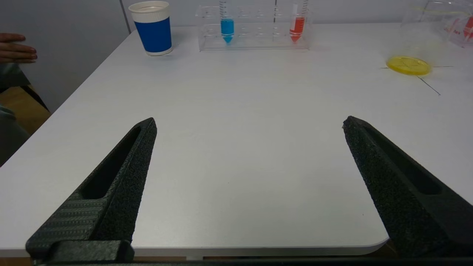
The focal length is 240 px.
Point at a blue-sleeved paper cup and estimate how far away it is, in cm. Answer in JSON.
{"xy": [150, 11], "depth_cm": 43.8}
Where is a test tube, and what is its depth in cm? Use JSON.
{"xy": [227, 24], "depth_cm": 50.5}
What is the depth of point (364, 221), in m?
0.22
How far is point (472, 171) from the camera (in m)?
0.26
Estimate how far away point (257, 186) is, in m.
0.25
